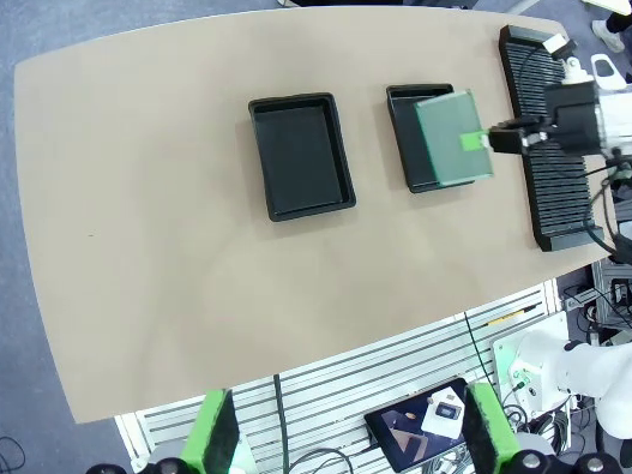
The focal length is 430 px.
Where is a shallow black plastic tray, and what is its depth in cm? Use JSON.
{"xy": [306, 173], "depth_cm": 67.1}
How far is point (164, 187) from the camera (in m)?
0.600
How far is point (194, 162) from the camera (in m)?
0.614
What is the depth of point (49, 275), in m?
0.538
